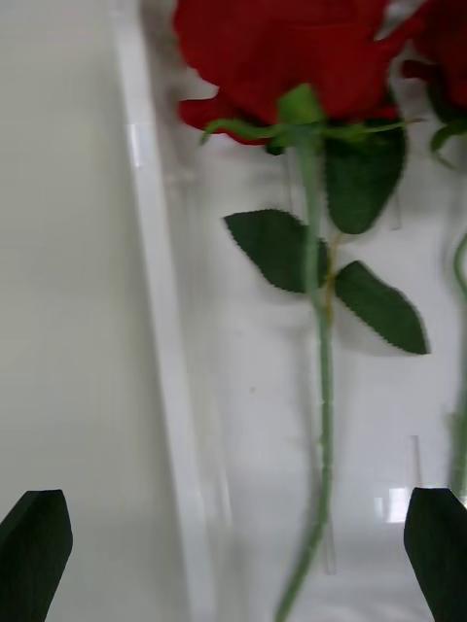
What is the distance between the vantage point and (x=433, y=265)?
180 millimetres

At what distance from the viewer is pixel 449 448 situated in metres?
0.187

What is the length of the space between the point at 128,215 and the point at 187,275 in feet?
0.153

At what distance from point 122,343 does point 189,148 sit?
107 mm

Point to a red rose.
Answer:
[281, 54]

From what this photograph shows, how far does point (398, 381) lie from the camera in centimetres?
18.7

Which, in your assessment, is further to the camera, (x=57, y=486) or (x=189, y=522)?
(x=57, y=486)

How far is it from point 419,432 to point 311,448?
5.4cm

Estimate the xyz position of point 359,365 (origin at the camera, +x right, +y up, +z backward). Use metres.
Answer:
(0.065, -0.027, -0.189)

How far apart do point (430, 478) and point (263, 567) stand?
10.0 cm

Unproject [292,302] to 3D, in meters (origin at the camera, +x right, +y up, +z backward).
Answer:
(0.032, 0.005, -0.190)

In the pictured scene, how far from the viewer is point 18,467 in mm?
221

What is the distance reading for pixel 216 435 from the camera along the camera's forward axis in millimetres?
201

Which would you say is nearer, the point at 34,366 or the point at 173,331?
the point at 173,331

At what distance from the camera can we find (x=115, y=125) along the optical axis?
0.651 ft

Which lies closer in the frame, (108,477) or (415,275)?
(415,275)

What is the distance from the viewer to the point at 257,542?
0.204 meters

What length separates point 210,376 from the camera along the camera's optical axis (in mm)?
198
